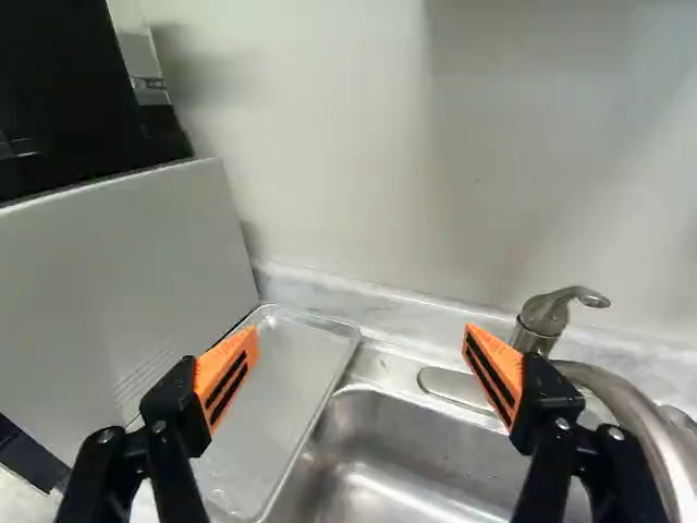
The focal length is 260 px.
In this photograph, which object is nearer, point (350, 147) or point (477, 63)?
point (477, 63)

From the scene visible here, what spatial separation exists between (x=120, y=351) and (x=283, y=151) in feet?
1.196

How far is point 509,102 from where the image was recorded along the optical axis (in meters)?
0.305

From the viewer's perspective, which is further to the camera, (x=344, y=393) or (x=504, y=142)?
(x=344, y=393)

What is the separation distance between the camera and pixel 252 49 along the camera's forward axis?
1.215ft

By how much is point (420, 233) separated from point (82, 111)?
439mm

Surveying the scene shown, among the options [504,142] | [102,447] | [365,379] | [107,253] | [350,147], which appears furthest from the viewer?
[365,379]

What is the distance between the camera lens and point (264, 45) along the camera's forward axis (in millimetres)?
362

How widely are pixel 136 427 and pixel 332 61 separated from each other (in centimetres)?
56.1

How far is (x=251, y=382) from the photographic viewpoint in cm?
42.9

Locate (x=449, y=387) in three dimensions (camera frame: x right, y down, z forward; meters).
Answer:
(0.143, 0.184, 0.413)

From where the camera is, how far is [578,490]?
341 millimetres

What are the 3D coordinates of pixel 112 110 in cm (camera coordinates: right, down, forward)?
(-28.1, -18.4, 28.6)

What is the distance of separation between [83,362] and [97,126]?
0.261 metres

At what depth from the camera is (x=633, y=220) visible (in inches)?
12.58

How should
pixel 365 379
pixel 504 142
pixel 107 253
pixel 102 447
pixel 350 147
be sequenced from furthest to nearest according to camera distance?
1. pixel 365 379
2. pixel 350 147
3. pixel 504 142
4. pixel 107 253
5. pixel 102 447

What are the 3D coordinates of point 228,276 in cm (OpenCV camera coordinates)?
(-23.4, 0.7, 46.1)

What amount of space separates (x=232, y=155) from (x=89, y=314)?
330mm

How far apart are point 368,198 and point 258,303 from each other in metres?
0.327

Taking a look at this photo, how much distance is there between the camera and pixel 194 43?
1.287 ft

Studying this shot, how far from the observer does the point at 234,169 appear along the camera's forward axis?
48.6 cm

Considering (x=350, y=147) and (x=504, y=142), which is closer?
(x=504, y=142)

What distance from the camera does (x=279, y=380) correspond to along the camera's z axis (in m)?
0.432
